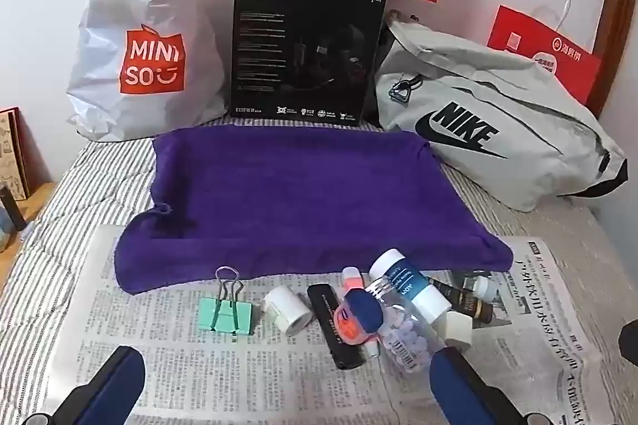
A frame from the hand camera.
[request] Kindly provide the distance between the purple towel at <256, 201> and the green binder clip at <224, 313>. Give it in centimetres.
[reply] 15.0 centimetres
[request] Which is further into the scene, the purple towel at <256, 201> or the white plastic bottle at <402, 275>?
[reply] The purple towel
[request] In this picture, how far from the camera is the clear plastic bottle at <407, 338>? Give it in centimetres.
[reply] 24.4 centimetres
